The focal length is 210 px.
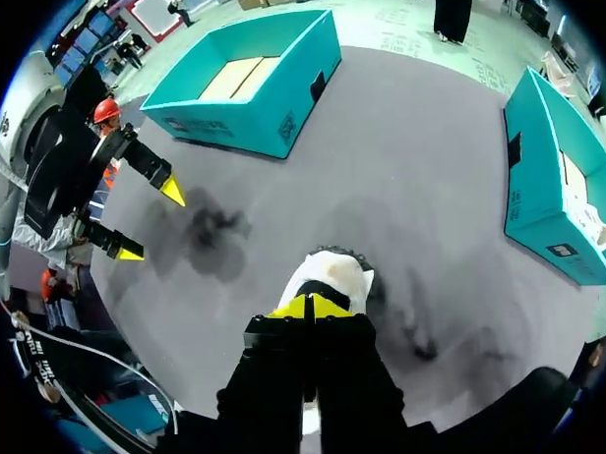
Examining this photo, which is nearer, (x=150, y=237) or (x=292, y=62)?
(x=292, y=62)

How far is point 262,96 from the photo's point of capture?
0.701 feet

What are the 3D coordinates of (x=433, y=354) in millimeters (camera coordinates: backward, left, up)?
(-214, -184, -186)

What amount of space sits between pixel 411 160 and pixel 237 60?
566 millimetres

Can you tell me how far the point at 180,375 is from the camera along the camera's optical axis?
0.311 metres

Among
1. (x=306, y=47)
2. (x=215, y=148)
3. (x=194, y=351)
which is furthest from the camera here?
(x=215, y=148)

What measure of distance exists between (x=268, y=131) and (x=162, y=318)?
42.7cm

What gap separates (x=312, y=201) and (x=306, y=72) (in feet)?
0.707

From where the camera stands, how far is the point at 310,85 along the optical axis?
299 millimetres

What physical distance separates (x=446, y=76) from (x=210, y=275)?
62.8cm

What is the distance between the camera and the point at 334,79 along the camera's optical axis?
0.349 metres

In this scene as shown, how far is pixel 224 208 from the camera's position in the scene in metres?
0.347

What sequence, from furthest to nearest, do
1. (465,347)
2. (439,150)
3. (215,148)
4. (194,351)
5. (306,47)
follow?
(215,148)
(194,351)
(439,150)
(306,47)
(465,347)

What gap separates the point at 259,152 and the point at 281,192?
0.091m

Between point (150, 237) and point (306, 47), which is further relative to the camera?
point (150, 237)

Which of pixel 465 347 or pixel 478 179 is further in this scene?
pixel 478 179

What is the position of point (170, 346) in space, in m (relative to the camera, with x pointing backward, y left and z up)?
(-0.329, 0.287, -0.260)

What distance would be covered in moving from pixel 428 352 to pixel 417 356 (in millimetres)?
17

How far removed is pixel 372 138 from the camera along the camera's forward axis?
0.991ft

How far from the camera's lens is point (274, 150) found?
0.313 metres

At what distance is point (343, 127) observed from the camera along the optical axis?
0.320 metres

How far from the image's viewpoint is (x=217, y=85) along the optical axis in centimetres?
44.5

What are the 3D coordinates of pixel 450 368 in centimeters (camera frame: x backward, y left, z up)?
(-19.9, -21.8, -21.8)
